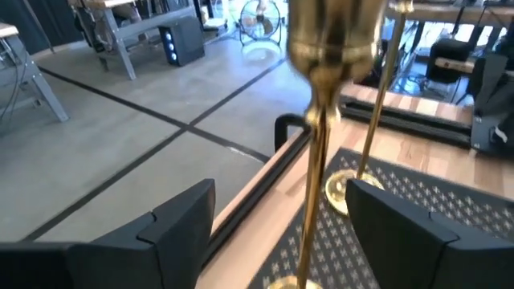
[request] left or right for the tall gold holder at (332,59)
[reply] right
